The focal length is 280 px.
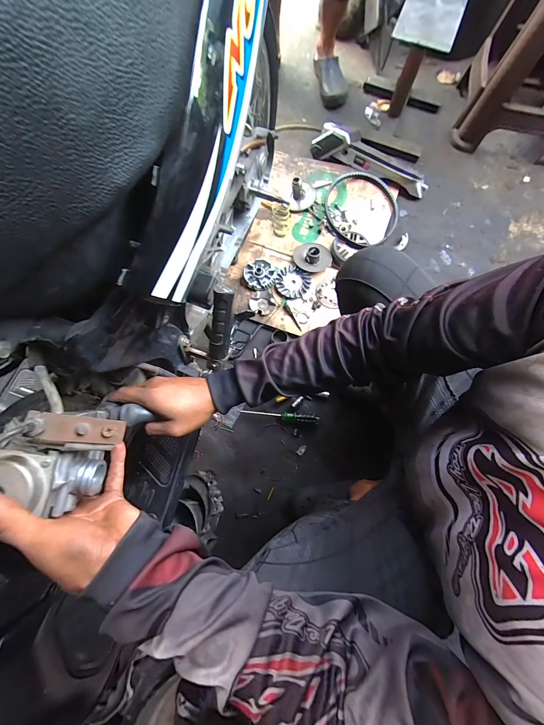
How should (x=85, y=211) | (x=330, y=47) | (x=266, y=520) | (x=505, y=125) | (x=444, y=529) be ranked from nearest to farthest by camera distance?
1. (x=85, y=211)
2. (x=444, y=529)
3. (x=266, y=520)
4. (x=505, y=125)
5. (x=330, y=47)

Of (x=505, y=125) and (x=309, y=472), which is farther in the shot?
(x=505, y=125)

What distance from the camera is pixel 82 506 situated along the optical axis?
0.289 metres

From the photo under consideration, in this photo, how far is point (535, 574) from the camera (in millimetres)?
182

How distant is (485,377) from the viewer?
0.262 meters

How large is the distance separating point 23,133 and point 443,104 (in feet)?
4.454

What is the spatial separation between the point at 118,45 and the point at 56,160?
7.3 centimetres

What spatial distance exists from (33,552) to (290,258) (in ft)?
2.837

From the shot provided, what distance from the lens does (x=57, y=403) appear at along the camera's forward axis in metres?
0.303

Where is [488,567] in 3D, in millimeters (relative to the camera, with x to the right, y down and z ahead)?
(173, 164, 221)

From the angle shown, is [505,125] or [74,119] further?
[505,125]

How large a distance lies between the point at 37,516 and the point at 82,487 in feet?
0.175

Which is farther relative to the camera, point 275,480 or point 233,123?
point 275,480

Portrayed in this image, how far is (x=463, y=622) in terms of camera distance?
22.7 cm

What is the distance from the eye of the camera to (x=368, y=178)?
914 millimetres

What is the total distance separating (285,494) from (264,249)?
29.09 inches

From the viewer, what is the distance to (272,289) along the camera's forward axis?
85.2 cm

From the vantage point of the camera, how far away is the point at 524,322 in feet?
0.723

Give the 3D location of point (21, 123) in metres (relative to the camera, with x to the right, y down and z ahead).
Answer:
(-0.128, -0.123, 0.142)

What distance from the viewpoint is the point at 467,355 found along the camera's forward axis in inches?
10.69

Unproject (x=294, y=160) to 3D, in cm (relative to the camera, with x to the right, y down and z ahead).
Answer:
(8.1, -70.8, 97.3)

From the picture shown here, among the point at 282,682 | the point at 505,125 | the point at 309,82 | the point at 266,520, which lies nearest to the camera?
the point at 282,682

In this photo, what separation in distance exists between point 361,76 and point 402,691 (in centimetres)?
155.7
